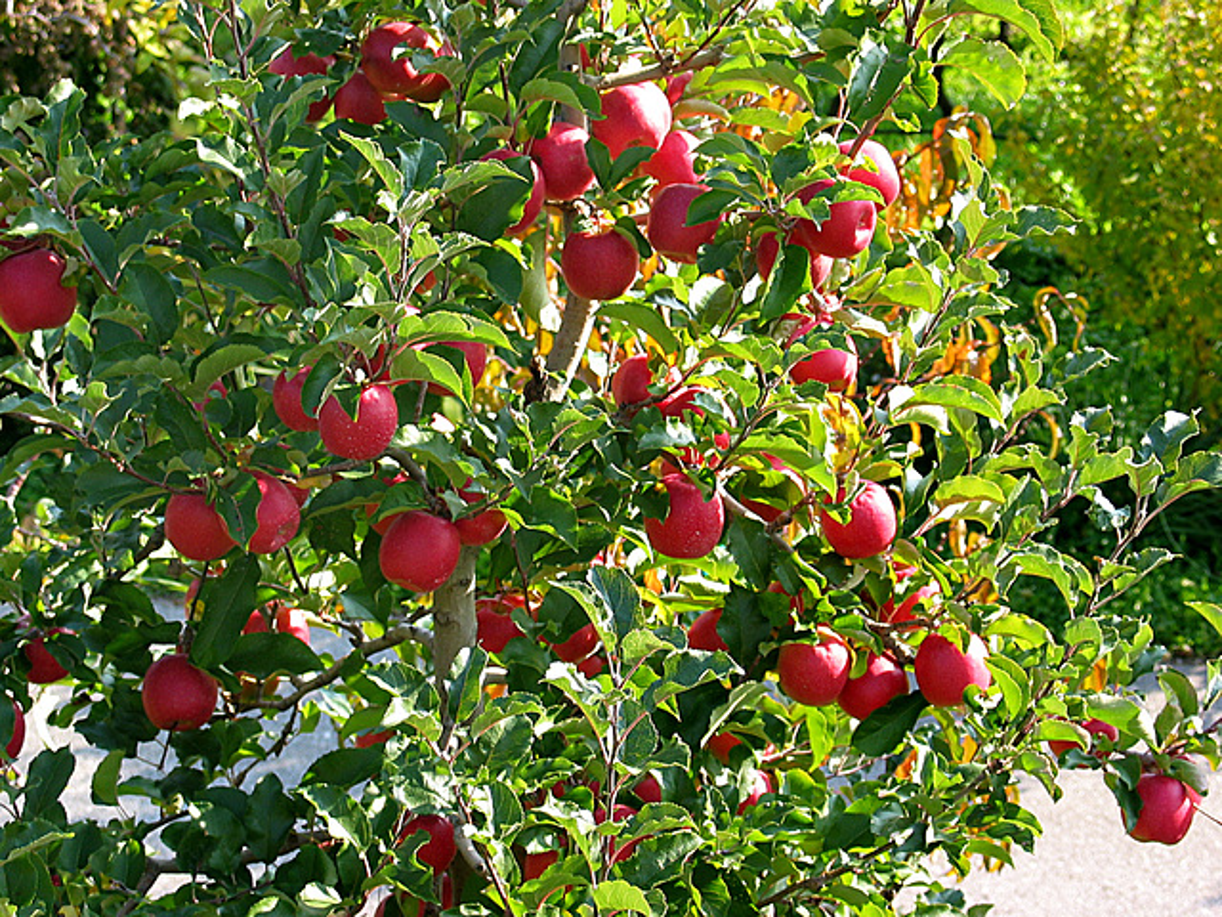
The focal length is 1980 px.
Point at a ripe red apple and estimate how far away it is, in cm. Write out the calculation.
Position in the image: (401, 63)
Edges: (365, 37), (447, 88)
Apparent size = sqrt((447 - 365)^2 + (88 - 37)^2) = 97 px
True size ≈ 9.1 cm
Distance from the camera = focal length * true size / apparent size = 1980 * 9.1 / 97 = 185.8 cm
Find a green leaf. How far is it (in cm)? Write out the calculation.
Position in the image: (990, 67)
Edges: (951, 46), (1026, 90)
Apparent size = sqrt((1026 - 951)^2 + (90 - 46)^2) = 87 px
True size ≈ 7.9 cm
Distance from the camera = focal length * true size / apparent size = 1980 * 7.9 / 87 = 179.8 cm
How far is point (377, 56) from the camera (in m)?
1.852
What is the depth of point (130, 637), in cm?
201.0
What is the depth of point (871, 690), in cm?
191.8
